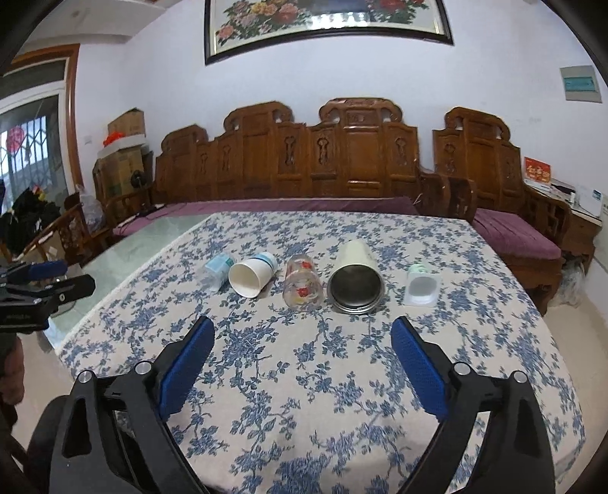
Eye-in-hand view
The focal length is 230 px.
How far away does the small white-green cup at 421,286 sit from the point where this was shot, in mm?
353 mm
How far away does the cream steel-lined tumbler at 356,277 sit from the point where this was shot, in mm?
380 mm
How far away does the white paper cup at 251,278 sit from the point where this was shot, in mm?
413 mm
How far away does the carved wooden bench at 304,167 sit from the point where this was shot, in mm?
1413 mm
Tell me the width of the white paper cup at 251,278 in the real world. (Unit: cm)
6.5 cm
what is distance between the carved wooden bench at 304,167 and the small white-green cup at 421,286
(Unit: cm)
123.7 cm
